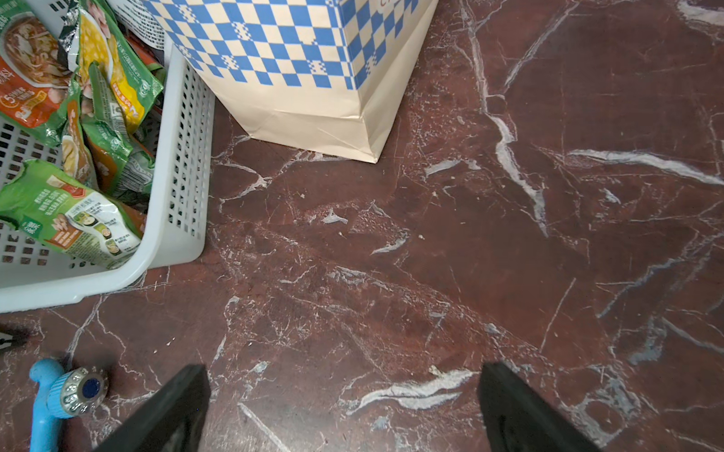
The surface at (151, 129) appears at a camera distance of thirty-two centimetres.
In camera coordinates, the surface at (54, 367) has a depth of thirty centimetres.
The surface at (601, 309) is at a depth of twenty-five centimetres.
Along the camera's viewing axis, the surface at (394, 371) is twenty-six centimetres out.
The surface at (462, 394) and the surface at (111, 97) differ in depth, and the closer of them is the surface at (462, 394).
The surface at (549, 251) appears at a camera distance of twenty-six centimetres.
